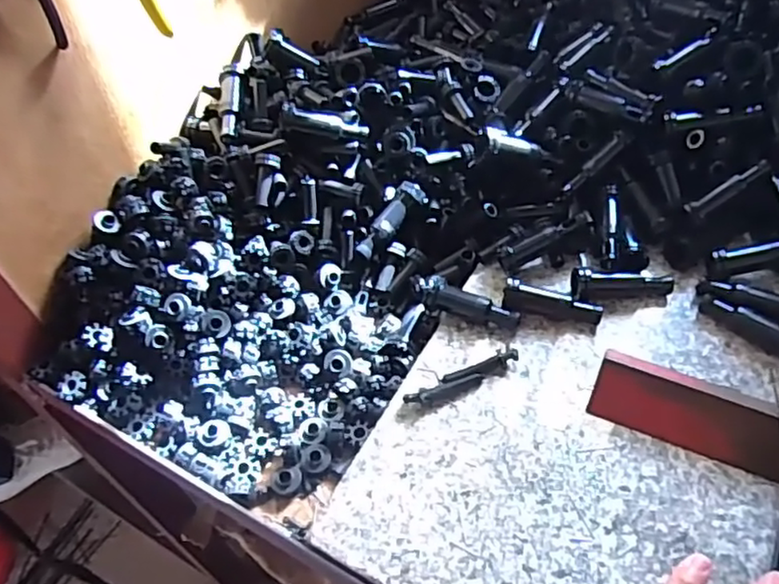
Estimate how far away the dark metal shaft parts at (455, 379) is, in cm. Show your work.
Endpoints: (405, 403), (515, 349)
Physical span ~ 7.8 cm
Span in the image = sqrt((515 - 405)**2 + (403 - 349)**2) = 123 px
Focal length ~ 640 px
Depth = focal length * physical span / span in the image = 640 * 7.8 / 123 = 40.6 cm
